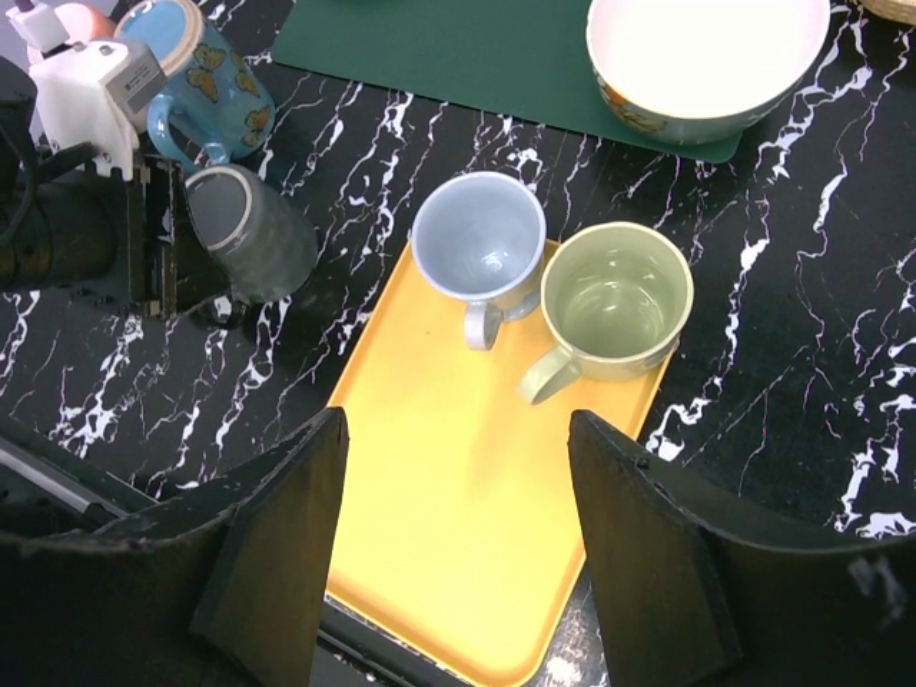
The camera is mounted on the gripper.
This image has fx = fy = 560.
- I'm aiming for the blue mug @ (201, 86): left or right from here?
- left
- Measure how far the yellow tray @ (458, 544) is from the gripper's fingertips. Give it in cm.
- ~27.7 centimeters
- In gripper-forward terms, how far away is the blue mug @ (201, 86) from the tips? Give it in cm.
- ~37.2 centimeters
